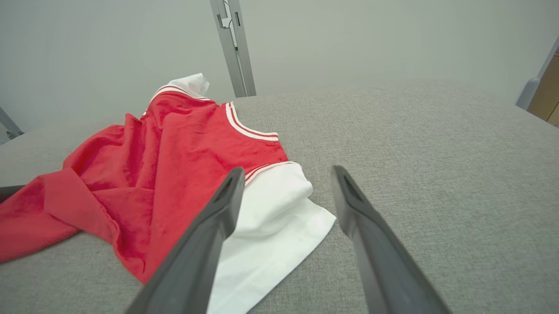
<question>I'm trying to tell which is farther from the camera, the garment at (174, 144) or the point at (172, 72).
A. the garment at (174, 144)
B. the point at (172, 72)</question>
<answer>B.</answer>
<question>hey which is further back, the point at (97, 34) or the point at (227, 247)
A. the point at (97, 34)
B. the point at (227, 247)</question>
<answer>A.</answer>
<question>How far is it from the point at (360, 119) over to the garment at (174, 144)?
A. 39.3 centimetres
B. 25.0 centimetres</question>
<answer>B.</answer>
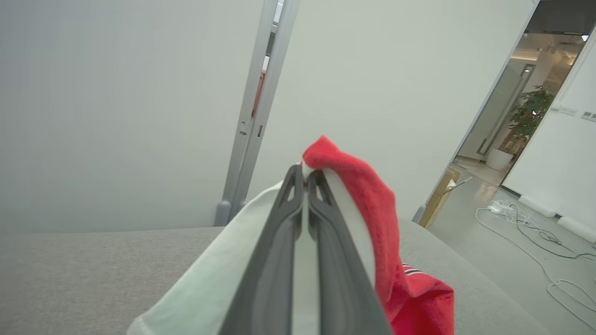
<question>I'm trying to tell which is farther from the camera, the point at (518, 187) or the point at (189, 224).
A. the point at (189, 224)
B. the point at (518, 187)</question>
<answer>B.</answer>
<question>hey which is further back, the point at (431, 250) or the point at (149, 58)
A. the point at (431, 250)
B. the point at (149, 58)</question>
<answer>A.</answer>
<question>How far is it from the point at (104, 72) over to the point at (172, 104)?
A. 14.1 centimetres
B. 8.5 centimetres</question>
<answer>A.</answer>
